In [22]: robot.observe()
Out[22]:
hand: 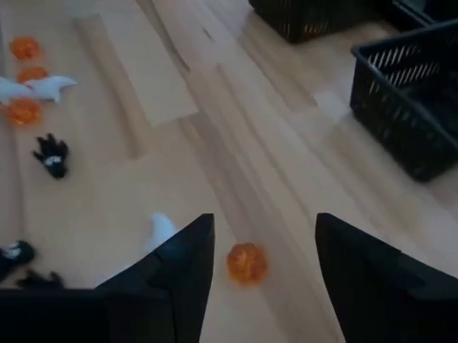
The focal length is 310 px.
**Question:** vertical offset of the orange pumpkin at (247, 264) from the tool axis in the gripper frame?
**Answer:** Down: 5.7cm

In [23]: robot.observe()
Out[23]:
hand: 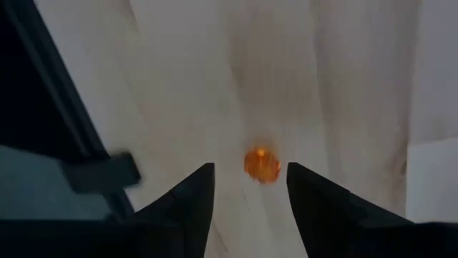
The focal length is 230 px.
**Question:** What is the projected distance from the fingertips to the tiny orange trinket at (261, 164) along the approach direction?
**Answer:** 3.4cm

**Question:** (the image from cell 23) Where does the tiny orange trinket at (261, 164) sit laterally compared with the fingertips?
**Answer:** Right: 0.8cm

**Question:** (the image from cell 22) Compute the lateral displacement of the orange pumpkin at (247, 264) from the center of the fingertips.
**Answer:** Left: 0.3cm

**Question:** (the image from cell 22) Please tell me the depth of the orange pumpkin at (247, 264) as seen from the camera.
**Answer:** 17.9cm

